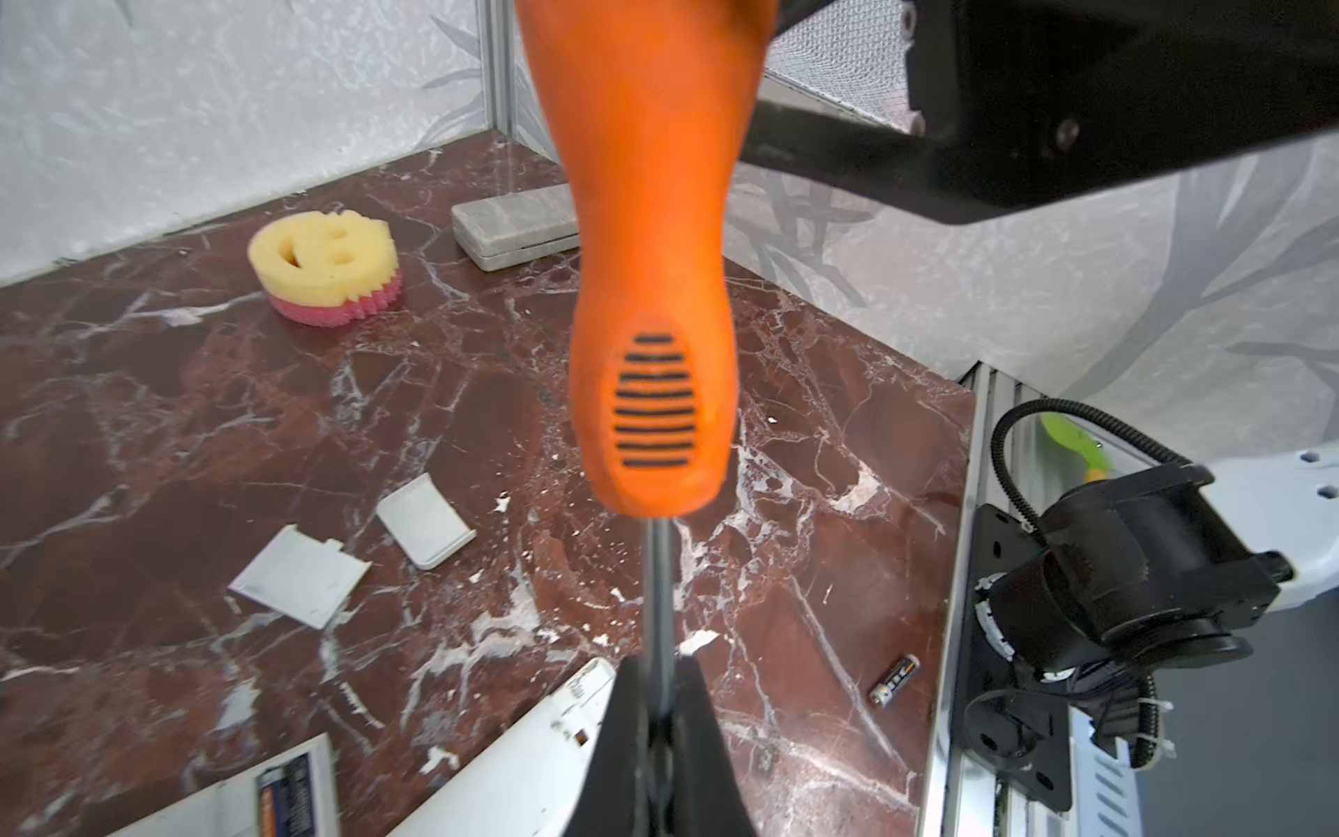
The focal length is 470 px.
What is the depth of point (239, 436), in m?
0.318
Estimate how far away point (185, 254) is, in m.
0.402
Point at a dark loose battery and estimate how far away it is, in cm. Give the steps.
Position in the image: (895, 679)
Edges: (870, 705), (917, 657)
Span in pixels = √((917 - 870)² + (705 - 657)²) = 67 px
Physical span ≈ 4.6 cm
Depth = focal length × physical span / span in pixels = 470 × 4.6 / 67 = 32.3 cm
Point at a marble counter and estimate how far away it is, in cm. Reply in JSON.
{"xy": [180, 405], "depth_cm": 32.2}
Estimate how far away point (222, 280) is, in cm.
39.5
